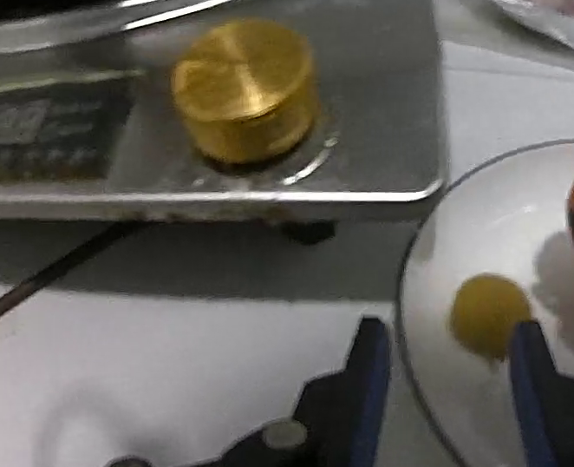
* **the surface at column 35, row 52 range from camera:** 20.5 cm
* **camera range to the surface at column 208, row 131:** 13.6 cm
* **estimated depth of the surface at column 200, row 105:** 13.2 cm
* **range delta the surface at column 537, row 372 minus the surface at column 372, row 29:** -9.1 cm
